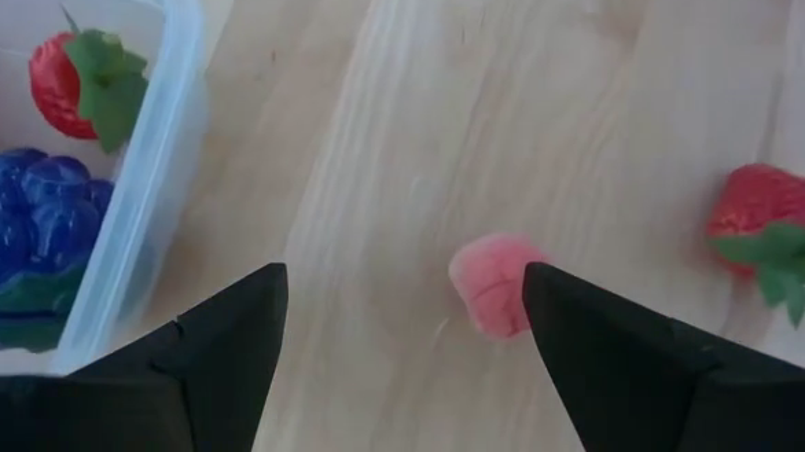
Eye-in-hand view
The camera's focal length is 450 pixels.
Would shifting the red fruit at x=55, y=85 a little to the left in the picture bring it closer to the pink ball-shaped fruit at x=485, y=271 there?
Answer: no
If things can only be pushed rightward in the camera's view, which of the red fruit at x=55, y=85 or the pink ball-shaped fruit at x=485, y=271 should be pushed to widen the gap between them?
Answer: the pink ball-shaped fruit
